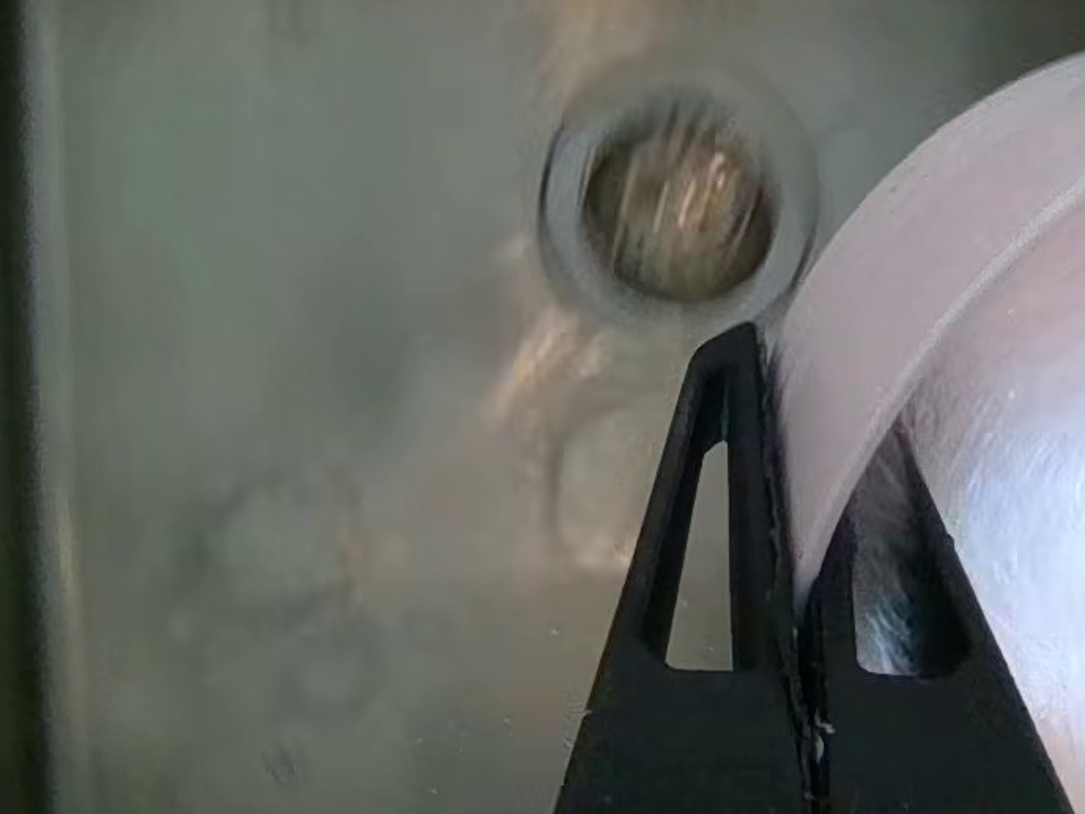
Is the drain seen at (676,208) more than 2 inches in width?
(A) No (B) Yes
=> B
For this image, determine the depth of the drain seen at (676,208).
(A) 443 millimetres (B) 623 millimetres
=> A
